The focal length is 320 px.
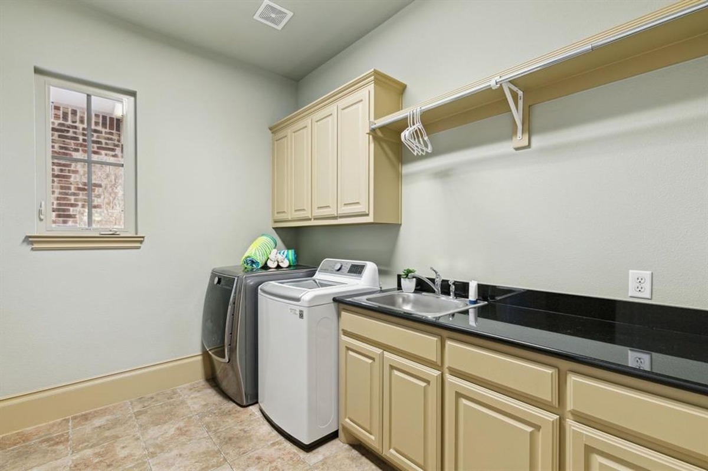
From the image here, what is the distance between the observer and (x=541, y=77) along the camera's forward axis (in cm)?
151

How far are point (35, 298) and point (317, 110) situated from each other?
2.35 metres

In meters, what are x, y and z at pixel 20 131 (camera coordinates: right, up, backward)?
(-2.14, 0.67, -2.07)

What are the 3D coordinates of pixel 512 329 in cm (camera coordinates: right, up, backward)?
(62, -37, -127)

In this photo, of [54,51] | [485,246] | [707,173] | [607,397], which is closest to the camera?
[607,397]

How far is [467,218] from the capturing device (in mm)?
1944

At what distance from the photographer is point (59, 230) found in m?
2.24

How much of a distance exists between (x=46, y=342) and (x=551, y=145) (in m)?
3.31

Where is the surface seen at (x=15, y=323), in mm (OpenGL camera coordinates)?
(-2172, -567, -2070)

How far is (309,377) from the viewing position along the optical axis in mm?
1832

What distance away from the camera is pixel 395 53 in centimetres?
239

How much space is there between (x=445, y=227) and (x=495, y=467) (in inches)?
49.2

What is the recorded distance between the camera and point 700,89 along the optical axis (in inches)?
47.7

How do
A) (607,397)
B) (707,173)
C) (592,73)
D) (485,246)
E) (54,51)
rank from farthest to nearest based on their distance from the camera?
(54,51)
(485,246)
(592,73)
(707,173)
(607,397)

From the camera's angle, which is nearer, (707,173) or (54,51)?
(707,173)

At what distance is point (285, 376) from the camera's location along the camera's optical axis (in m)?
1.96

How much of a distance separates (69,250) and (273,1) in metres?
2.24

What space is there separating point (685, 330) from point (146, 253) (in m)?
3.19

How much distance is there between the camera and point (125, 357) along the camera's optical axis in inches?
97.1

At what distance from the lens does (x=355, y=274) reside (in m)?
2.36

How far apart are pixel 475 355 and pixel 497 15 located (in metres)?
1.82

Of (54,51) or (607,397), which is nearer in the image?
(607,397)
